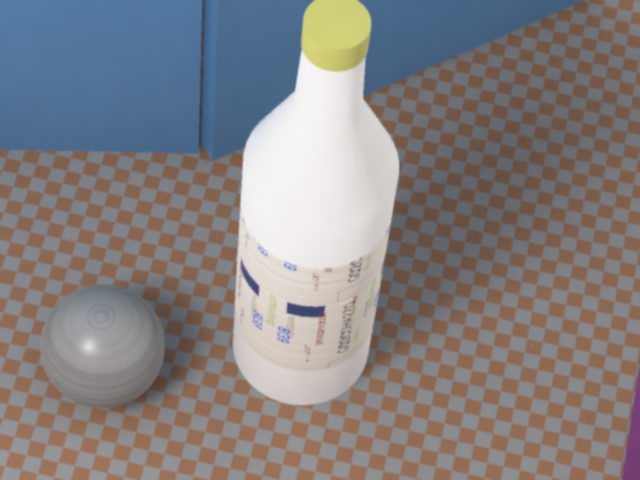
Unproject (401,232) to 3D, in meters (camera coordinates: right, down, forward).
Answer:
(0.047, -0.004, 1.262)

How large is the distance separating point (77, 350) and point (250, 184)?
15.6 cm

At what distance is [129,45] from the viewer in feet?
3.90

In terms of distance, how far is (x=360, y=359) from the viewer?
1191 millimetres

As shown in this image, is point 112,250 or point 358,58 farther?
point 112,250

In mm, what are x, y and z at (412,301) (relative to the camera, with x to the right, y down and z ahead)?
(52, 35, 1239)

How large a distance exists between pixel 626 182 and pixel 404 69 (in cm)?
14.8

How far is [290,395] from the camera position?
1.19 meters

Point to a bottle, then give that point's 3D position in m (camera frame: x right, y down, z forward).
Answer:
(314,220), at (-0.003, -0.009, 1.038)

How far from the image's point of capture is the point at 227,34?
3.853ft

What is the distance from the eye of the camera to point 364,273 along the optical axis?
3.595ft

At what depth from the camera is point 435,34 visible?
129.1 cm

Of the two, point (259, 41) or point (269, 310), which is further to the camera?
point (259, 41)

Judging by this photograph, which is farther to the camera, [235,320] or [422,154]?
[422,154]

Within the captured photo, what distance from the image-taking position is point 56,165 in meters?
1.27

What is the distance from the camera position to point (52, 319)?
1158 mm

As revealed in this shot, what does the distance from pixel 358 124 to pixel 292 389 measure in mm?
219

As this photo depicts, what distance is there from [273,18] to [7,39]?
14.4 centimetres
